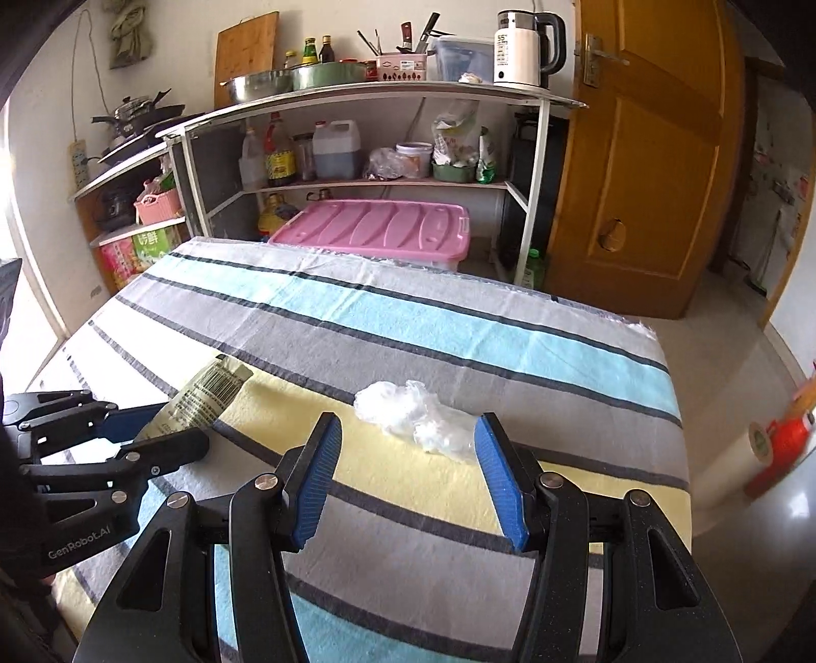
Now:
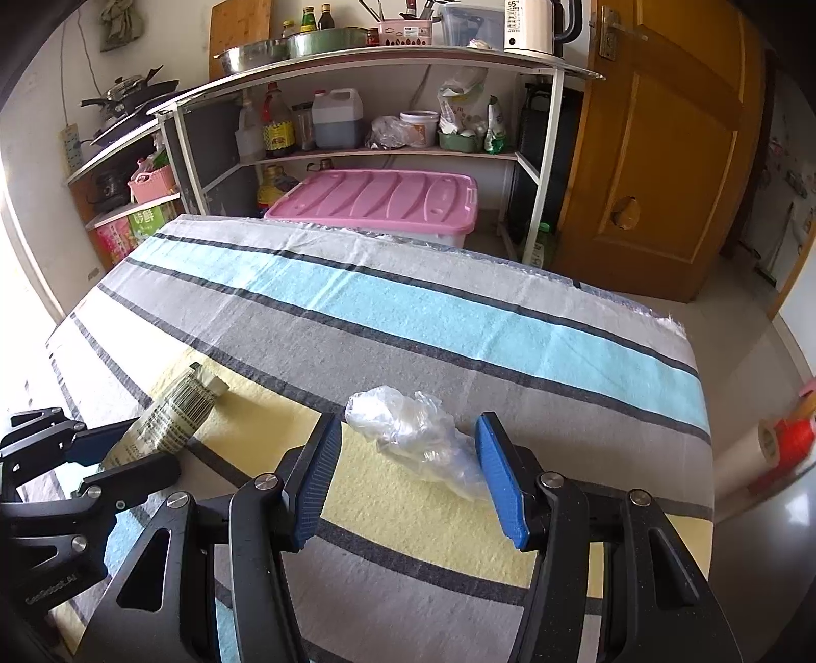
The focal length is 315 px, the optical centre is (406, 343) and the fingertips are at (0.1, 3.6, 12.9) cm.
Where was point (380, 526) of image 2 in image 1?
[389, 487]
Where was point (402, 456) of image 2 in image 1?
[405, 434]
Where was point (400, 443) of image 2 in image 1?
[403, 425]
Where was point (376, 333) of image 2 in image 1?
[382, 339]
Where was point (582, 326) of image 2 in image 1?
[556, 331]
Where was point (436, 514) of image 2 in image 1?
[436, 476]
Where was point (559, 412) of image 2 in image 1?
[536, 398]
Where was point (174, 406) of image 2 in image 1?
[204, 390]
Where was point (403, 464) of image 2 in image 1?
[407, 439]
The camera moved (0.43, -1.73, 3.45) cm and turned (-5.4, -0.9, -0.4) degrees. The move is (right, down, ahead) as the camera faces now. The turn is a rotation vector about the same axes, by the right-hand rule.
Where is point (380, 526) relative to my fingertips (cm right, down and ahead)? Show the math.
Match in image 1: (389, 487)
Lens distortion: too large to triangulate
Depth by eye ~ 10.8 cm
Right of the camera ~ -1.0 cm
Down from the camera ~ 7.2 cm
From the fingertips = (right, down, depth) - fingertips = (-1.0, 7.2, 10.8) - (0.1, 3.6, 12.9) = (-1.1, 3.6, -2.1) cm
Between the fingers? no
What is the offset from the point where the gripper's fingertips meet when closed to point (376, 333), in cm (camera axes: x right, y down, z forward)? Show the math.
Match in image 1: (382, 339)
Lens distortion: small
Corrected for the turn = (382, 339) rotated by (5.4, 0.9, 0.4) degrees = (387, 309)
Parallax in y = 309 - 333 = -24 px
Pixels from centre = 309 - 343 = -34 px
Depth = (focal length * move down - pixels from centre * move ahead) / parallax = (315 * (-1.73) - (-34) * 3.45) / (-24) = (-544.95 - (-117.3)) / (-24) = -427.65 / (-24) = 17.8 cm
Right of the camera = (x - centre x) * depth / focal length = (376 - 406) * 17.8 / 315 = -1.7 cm
Down from the camera = (y - centre y) * depth / focal length = (333 - 343) * 17.8 / 315 = -0.6 cm
From the fingertips = (right, down, depth) - fingertips = (-1.7, -0.6, 17.8) - (0.1, 3.6, 12.9) = (-1.8, -4.2, 4.9) cm
Between the fingers? no
